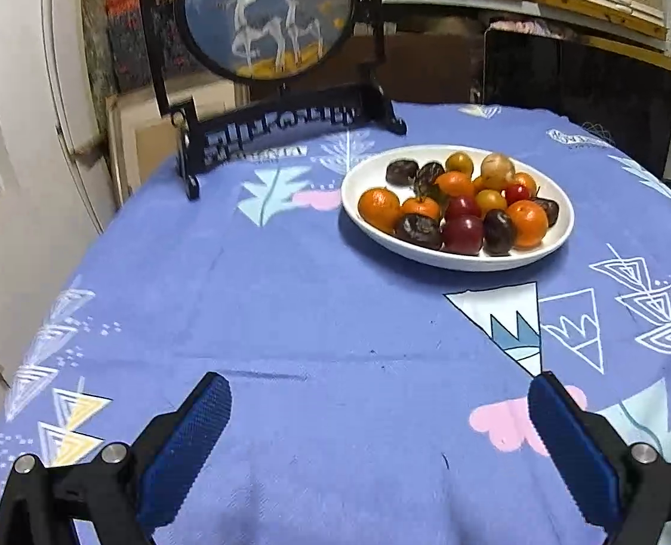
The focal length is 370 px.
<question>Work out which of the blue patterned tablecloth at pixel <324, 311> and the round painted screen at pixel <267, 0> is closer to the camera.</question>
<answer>The blue patterned tablecloth</answer>
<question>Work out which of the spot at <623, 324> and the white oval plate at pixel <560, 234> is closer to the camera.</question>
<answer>The spot at <623, 324></answer>
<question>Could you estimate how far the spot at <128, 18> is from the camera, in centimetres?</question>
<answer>Approximately 110.1 cm</answer>
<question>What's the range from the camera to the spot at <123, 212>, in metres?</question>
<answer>Approximately 0.493 m</answer>
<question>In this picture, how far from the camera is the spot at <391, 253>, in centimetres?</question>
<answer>Approximately 35.3 cm</answer>
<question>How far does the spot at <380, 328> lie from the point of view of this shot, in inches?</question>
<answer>Approximately 11.1 in</answer>
